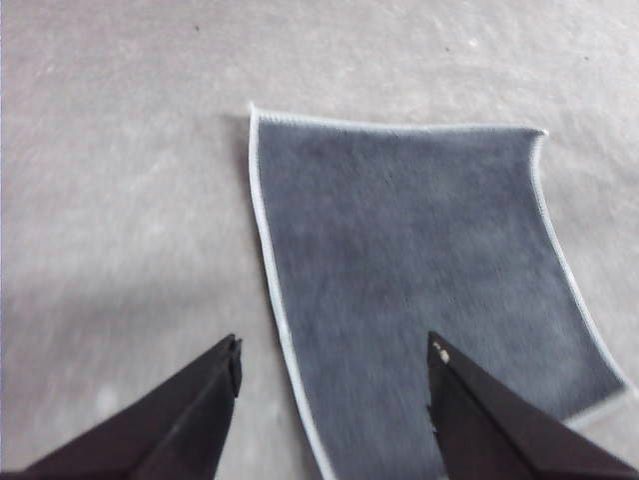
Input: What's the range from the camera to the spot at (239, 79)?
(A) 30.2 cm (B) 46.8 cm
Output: A
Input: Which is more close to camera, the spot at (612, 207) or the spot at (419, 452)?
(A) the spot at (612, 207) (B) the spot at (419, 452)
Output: B
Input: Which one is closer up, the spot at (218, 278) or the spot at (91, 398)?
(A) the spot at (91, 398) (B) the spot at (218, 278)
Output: A
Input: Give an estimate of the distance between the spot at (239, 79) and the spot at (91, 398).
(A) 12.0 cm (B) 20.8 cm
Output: B
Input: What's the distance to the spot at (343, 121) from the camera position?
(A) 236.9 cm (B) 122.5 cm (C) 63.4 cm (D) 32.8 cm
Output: D
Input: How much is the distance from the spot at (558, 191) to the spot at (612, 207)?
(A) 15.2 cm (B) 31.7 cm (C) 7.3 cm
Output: C
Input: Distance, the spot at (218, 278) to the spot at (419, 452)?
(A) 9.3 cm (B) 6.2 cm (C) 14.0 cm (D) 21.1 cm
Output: C
